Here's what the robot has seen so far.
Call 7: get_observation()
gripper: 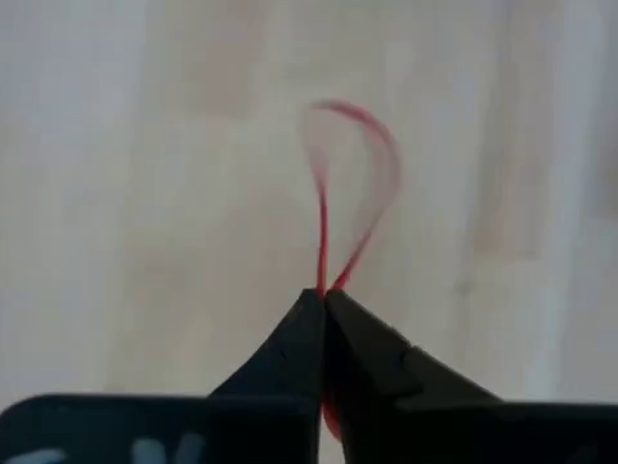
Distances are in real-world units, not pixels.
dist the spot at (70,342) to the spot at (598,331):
21.9 centimeters
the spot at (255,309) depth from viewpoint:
16.4 centimeters
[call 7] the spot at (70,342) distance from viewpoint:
15.3 centimeters
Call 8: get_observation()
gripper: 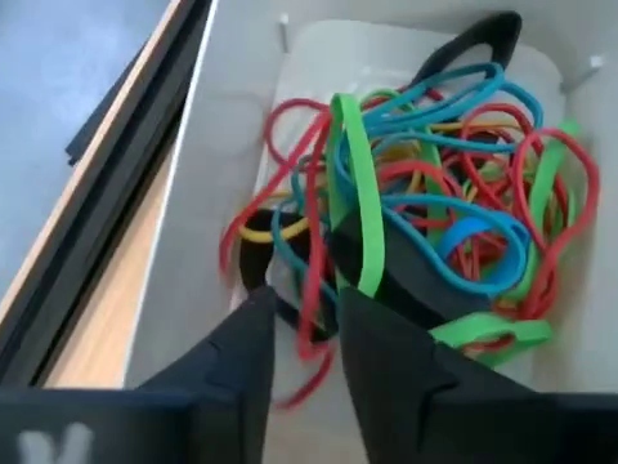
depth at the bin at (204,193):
12.3 centimeters
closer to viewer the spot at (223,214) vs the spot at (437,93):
the spot at (223,214)
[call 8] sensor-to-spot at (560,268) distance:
16.7 centimeters
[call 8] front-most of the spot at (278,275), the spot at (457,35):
the spot at (278,275)
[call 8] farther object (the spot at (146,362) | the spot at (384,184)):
the spot at (384,184)
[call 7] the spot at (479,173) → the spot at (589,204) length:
5.0 centimeters
